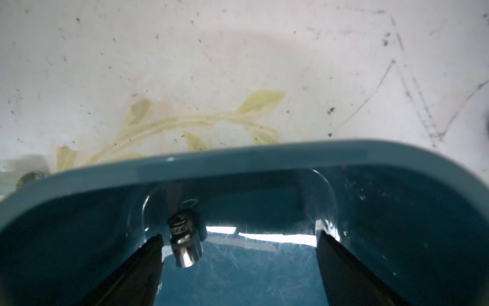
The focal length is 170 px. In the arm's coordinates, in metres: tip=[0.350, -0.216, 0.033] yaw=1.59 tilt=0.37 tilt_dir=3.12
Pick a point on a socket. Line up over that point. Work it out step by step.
Socket: at (185, 243)
Going straight down, the gripper lands at: (240, 227)
Error right in the picture ≈ -0.034 m
Error up in the picture ≈ -0.005 m
Picture right, in the arm's axes = (cos(yaw), sin(yaw)) = (cos(1.59), sin(1.59)) = (-0.019, 1.000)
Picture up, in the arm's axes = (-sin(yaw), cos(yaw)) = (-1.000, -0.019)
Move = error right × picture right + error up × picture up = -0.034 × (-0.019, 1.000) + (-0.005) × (-1.000, -0.019) = (0.006, -0.034) m
Target = tip + move = (0.350, -0.216) + (0.006, -0.034) = (0.356, -0.250) m
Distance to move = √(0.006² + (-0.034)²) = 0.035 m
Lined up to begin with (within 0.02 m)? 0.035 ≥ 0.02, so no
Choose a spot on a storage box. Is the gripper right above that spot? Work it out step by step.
Storage box: at (238, 156)
Going straight down, the gripper lands at: (240, 227)
Error right in the picture ≈ -0.001 m
Error up in the picture ≈ 0.054 m
Picture right, in the arm's axes = (cos(yaw), sin(yaw)) = (cos(1.59), sin(1.59)) = (-0.019, 1.000)
Picture up, in the arm's axes = (-sin(yaw), cos(yaw)) = (-1.000, -0.019)
Move = error right × picture right + error up × picture up = -0.001 × (-0.019, 1.000) + 0.054 × (-1.000, -0.019) = (-0.054, -0.002) m
Target = tip + move = (0.350, -0.216) + (-0.054, -0.002) = (0.296, -0.218) m
Distance to move = √((-0.054)² + (-0.002)²) = 0.054 m
Lined up (within 0.02 m)? 0.054 ≥ 0.02, so no
